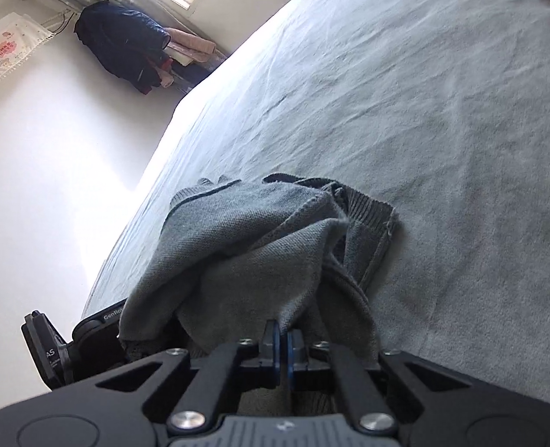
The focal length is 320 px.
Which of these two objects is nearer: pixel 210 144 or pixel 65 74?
pixel 210 144

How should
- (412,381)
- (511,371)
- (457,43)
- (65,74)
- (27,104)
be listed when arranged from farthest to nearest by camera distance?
(65,74)
(27,104)
(457,43)
(511,371)
(412,381)

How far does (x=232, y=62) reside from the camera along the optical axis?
4.023 ft

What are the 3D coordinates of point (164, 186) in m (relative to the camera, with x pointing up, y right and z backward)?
(0.107, -0.308, -0.863)

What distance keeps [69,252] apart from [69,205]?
0.947ft

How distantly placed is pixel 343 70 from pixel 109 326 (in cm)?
38.9

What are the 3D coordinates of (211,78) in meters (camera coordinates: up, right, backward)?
(0.719, -0.312, -1.459)

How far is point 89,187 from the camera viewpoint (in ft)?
5.82

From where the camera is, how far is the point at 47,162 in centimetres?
160.1

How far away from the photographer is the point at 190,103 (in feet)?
4.77

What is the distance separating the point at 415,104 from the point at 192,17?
2578 mm

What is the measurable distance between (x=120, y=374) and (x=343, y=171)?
0.727ft

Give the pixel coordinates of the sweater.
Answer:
(254, 247)

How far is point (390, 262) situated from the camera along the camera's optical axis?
0.566ft

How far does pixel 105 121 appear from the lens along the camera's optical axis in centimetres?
200.9

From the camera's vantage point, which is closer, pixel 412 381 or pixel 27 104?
pixel 412 381

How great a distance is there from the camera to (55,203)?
156.6cm

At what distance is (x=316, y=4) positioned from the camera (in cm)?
73.2
